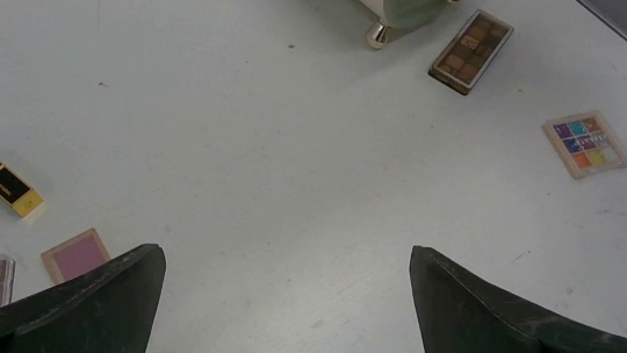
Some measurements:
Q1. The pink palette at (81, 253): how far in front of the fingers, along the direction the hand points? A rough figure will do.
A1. around 13 centimetres

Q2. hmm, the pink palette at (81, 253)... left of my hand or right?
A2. left

